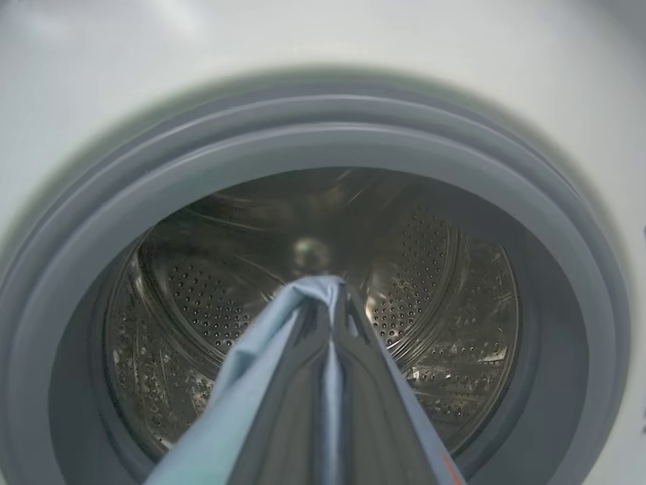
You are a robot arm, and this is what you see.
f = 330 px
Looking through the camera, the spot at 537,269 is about 0.161 metres away.
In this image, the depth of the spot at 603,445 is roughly 0.193 metres.
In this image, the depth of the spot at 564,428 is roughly 0.181 metres.
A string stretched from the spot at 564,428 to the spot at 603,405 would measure 0.026 metres.
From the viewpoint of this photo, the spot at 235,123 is 0.106 metres away.
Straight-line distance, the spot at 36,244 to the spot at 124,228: 0.027 metres.
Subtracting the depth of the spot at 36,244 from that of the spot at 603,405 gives 0.071 metres.
